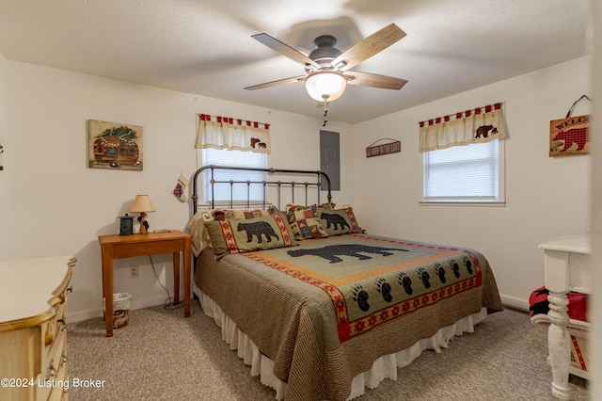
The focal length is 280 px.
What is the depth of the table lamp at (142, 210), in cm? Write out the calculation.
Edge pixels: (133, 199), (147, 230)
Actual size ≈ 33.1 cm
Size in the image = √((147 − 133)² + (230 − 199)²) = 34 px
Distance from the camera = focal length × actual size ÷ size in the image = 280 × 33.1 ÷ 34 = 272.6 cm
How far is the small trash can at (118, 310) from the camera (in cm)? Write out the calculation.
Edge pixels: (117, 292), (117, 328)
Actual size ≈ 31.6 cm
Size in the image = 328 − 292 = 36 px
Distance from the camera = focal length × actual size ÷ size in the image = 280 × 31.6 ÷ 36 = 245.8 cm
